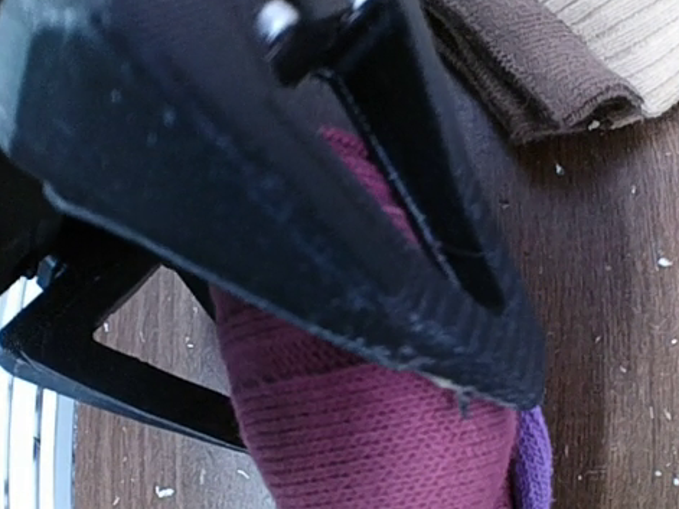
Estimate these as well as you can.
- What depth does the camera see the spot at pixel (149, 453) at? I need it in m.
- About 0.136 m from the camera.
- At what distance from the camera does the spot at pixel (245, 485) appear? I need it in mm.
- Its depth is about 118 mm.
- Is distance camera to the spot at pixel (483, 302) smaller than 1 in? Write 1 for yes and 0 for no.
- 0
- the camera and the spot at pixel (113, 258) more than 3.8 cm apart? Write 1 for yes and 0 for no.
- 1
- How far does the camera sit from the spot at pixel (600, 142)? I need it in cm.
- The depth is 9.9 cm.
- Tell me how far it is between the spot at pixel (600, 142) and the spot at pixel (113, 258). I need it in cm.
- About 10.9 cm.
